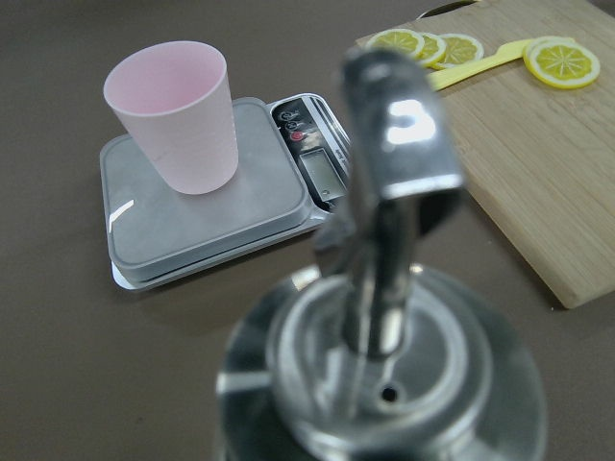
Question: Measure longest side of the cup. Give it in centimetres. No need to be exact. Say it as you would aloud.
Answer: ten centimetres

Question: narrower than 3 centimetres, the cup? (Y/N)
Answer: N

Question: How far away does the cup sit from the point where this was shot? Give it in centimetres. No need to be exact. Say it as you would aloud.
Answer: thirty-two centimetres

